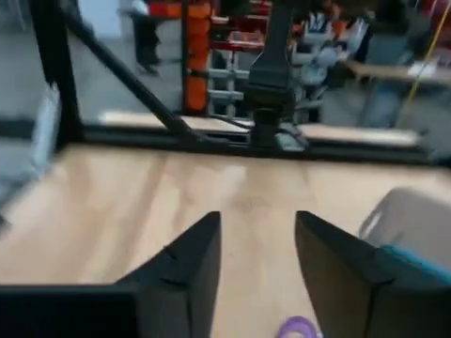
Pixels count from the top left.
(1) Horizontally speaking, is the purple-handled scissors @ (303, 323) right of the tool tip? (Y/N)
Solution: Y
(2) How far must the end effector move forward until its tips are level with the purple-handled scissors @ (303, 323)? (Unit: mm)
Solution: approx. 124 millimeters
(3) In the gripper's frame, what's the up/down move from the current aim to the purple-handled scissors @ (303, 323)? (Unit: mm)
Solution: down by 185 millimeters
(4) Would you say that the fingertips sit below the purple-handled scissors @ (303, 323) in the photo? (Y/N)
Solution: N
